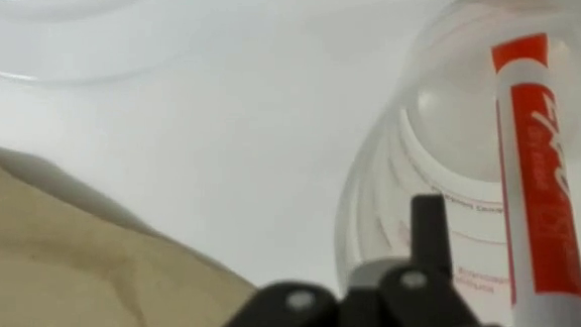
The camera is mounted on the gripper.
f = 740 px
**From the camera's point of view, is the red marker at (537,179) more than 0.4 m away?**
no

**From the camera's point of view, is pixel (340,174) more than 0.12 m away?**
yes

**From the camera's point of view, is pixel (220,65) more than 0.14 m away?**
yes

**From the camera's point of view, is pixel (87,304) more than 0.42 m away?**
no

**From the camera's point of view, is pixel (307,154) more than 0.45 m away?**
no

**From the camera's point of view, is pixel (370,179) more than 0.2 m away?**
yes

